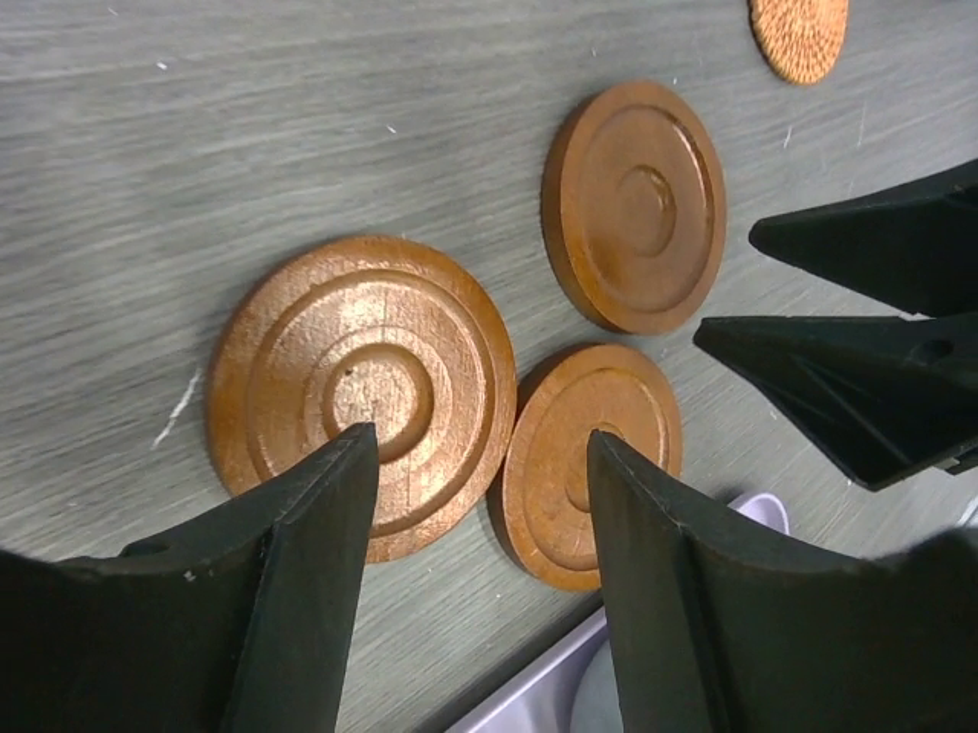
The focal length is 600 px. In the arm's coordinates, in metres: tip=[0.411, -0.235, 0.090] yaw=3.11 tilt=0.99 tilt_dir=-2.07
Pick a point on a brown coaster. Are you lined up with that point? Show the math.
Brown coaster: pixel (372, 329)
Where the gripper would land if it went straight down: (371, 411)
Offset right in the image ~ -0.002 m
Offset up in the image ~ 0.027 m
Image right, in the arm's axes = (cos(yaw), sin(yaw)) = (cos(3.11), sin(3.11)) = (-1.000, 0.032)
Image up, in the arm's axes = (-sin(yaw), cos(yaw)) = (-0.032, -1.000)
Move = offset right * image right + offset up * image up = -0.002 * (-1.000, 0.032) + 0.027 * (-0.032, -1.000) = (0.001, -0.027) m
Target = tip + move = (0.411, -0.235) + (0.001, -0.027) = (0.412, -0.262) m
Length of the move = sqrt(0.001**2 + (-0.027)**2) = 0.027 m
Lined up (within 0.02 m)? 0.027 >= 0.02, so no
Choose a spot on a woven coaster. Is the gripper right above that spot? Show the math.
Woven coaster: pixel (799, 34)
Where the gripper would land if it went straight down: (371, 411)
Offset right in the image ~ 0.249 m
Offset up in the image ~ 0.198 m
Image right, in the arm's axes = (cos(yaw), sin(yaw)) = (cos(3.11), sin(3.11)) = (-1.000, 0.032)
Image up, in the arm's axes = (-sin(yaw), cos(yaw)) = (-0.032, -1.000)
Move = offset right * image right + offset up * image up = 0.249 * (-1.000, 0.032) + 0.198 * (-0.032, -1.000) = (-0.255, -0.190) m
Target = tip + move = (0.411, -0.235) + (-0.255, -0.190) = (0.156, -0.425) m
Length of the move = sqrt((-0.255)**2 + (-0.190)**2) = 0.318 m
Lined up (within 0.02 m)? 0.318 >= 0.02, so no
